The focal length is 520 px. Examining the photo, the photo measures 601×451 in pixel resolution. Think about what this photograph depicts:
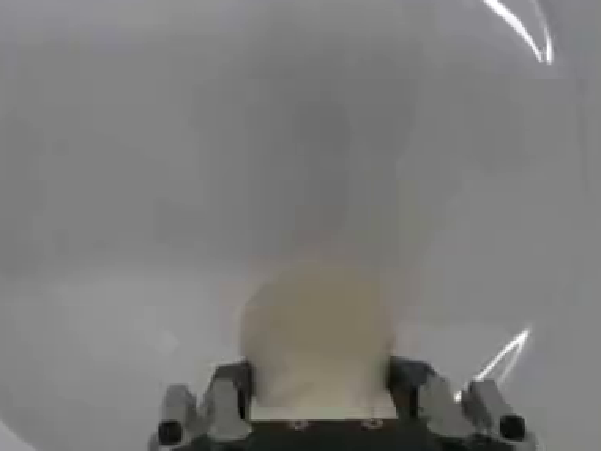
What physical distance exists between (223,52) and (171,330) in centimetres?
12.6

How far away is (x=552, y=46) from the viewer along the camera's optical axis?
9.44 inches

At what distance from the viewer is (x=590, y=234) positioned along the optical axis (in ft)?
0.850

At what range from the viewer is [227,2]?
22.1 centimetres

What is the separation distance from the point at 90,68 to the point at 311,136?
0.098 metres

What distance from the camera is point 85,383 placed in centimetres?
23.1

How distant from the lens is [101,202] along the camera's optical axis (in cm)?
22.3

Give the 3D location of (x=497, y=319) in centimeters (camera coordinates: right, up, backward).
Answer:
(10.0, -4.8, -25.8)

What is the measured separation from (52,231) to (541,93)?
23.0 centimetres

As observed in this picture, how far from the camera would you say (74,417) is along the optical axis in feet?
0.748

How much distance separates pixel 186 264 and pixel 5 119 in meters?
0.096

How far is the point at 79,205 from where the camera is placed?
22.3cm

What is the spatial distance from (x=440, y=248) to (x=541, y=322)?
68 mm

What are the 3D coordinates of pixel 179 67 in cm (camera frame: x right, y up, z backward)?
(-5.2, 6.7, -22.3)

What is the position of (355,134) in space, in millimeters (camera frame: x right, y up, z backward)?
(25, 40, -234)

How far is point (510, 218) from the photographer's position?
250 mm

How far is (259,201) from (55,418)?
0.135 m

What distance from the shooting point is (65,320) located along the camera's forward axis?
227 millimetres
